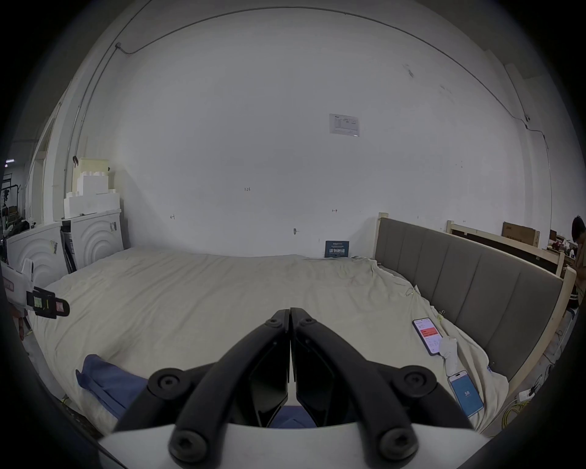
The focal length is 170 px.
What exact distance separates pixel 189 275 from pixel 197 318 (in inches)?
14.98

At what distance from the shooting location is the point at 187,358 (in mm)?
322

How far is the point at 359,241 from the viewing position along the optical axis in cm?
122.1

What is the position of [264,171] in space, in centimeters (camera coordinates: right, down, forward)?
(-19.3, -43.1, 111.9)

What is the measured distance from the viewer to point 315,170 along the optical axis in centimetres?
112.2

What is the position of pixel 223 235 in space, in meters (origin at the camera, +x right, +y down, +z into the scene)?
(-0.505, 0.002, 1.201)

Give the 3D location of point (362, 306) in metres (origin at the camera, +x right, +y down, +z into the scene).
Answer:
(0.262, 0.273, 0.592)

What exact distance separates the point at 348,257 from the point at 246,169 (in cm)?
96.2

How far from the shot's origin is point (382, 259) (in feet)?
3.258

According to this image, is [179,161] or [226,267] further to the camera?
[179,161]

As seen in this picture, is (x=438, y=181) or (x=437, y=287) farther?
(x=438, y=181)

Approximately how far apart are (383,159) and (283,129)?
0.758 m

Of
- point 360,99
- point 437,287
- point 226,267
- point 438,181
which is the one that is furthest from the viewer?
point 438,181

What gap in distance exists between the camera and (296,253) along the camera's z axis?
1.232 metres

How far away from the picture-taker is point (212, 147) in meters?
1.074

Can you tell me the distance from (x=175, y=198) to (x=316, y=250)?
116.3 centimetres

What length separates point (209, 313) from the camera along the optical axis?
521mm

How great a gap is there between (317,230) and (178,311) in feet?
3.170

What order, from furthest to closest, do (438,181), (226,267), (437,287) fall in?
(438,181) > (226,267) > (437,287)

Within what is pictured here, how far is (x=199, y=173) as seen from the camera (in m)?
1.111

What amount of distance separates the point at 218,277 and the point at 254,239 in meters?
0.449

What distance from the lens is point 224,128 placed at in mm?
1047
